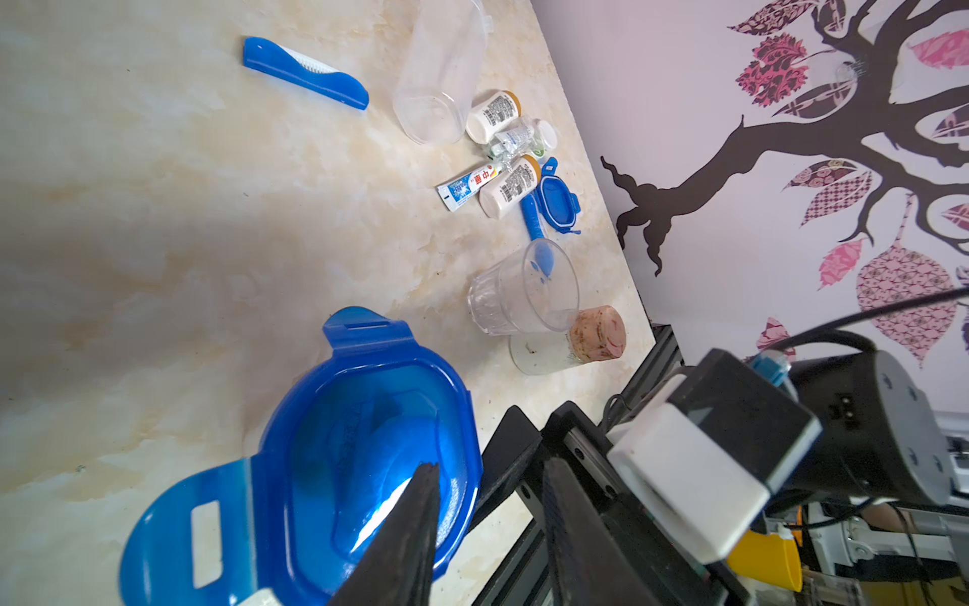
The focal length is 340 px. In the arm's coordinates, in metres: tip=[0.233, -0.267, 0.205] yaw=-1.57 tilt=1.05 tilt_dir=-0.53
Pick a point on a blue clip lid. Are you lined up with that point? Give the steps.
Blue clip lid: pixel (367, 446)
Going straight down, the gripper lands at: (302, 453)
Error right in the picture: about -0.019 m (measured parallel to the ground, though from here the point appears right of the landing spot)
Error up in the picture: about 0.008 m
Picture right, in the arm's axes = (cos(yaw), sin(yaw)) = (cos(-1.57), sin(-1.57)) = (0.001, -1.000)
Picture up, in the arm's axes = (-sin(yaw), cos(yaw)) = (1.000, 0.001)
Move = error right * picture right + error up * picture up = -0.019 * (0.001, -1.000) + 0.008 * (1.000, 0.001) = (0.008, 0.019) m
New position = tip + move = (0.233, -0.267) + (0.008, 0.019) = (0.241, -0.248) m
Length of the move = sqrt(0.008^2 + 0.019^2) = 0.021 m
Lined up (within 0.02 m)? 0.021 >= 0.02, so no
